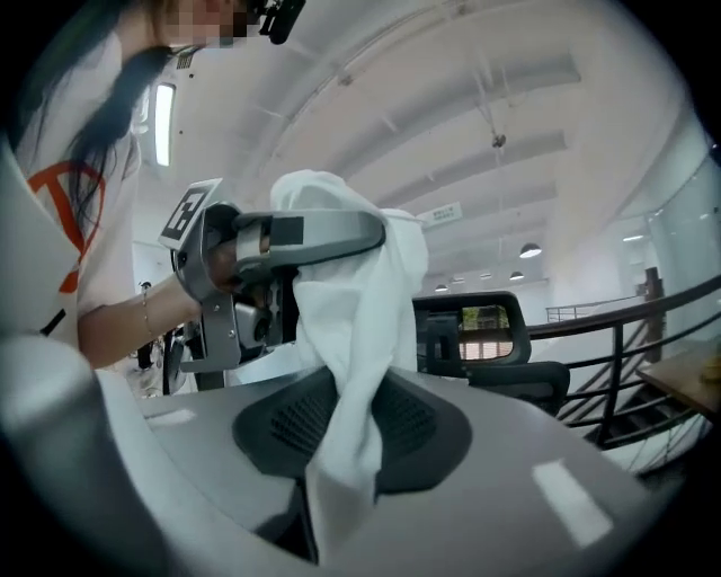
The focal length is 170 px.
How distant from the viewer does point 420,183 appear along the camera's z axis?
3.113 metres

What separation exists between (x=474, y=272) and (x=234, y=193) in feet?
26.958

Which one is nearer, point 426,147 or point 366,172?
point 426,147

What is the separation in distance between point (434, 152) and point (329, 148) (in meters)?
1.749

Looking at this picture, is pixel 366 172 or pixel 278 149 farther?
pixel 366 172

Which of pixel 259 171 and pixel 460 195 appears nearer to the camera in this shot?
pixel 259 171

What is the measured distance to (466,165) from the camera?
245.9 centimetres

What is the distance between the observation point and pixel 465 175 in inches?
105.60

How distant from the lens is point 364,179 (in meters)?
3.051

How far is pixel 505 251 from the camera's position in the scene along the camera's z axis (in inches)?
189.69

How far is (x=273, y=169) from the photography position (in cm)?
241.4

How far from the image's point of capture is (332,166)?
2.664 metres

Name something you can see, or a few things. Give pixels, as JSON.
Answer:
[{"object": "clothing", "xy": [350, 339]}, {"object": "chair", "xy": [473, 339]}]

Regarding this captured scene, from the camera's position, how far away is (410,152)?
7.827 feet

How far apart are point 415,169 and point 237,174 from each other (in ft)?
10.788

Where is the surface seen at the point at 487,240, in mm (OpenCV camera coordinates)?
(4088, -1410, 4634)

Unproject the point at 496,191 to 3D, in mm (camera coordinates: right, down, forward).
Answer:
(3005, -2060, 2875)

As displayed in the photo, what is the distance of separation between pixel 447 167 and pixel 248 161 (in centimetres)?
353.8
